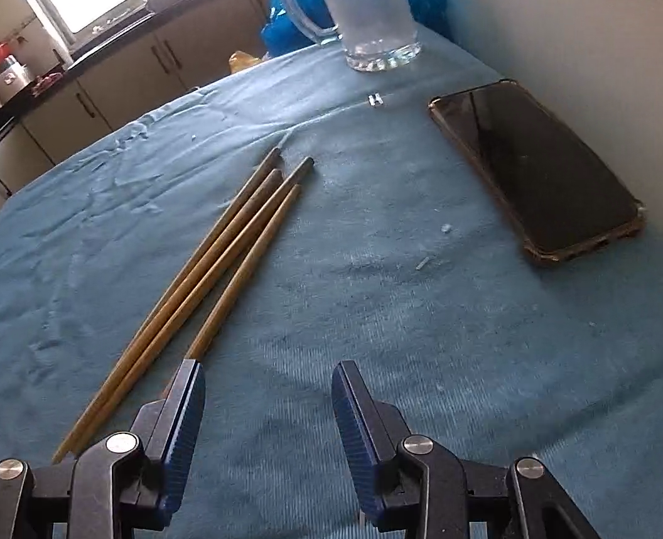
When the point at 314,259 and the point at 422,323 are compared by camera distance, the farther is the point at 314,259.
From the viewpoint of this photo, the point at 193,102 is 42.0 centimetres away.
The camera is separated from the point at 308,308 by 18.7 centimetres.
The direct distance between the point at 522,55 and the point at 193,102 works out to 41.9 centimetres.
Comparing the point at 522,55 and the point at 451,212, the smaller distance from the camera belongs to the point at 451,212.
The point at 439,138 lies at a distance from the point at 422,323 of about 14.0 centimetres.
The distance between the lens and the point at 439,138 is 24.5 centimetres.
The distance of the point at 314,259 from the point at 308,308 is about 3.1 centimetres.
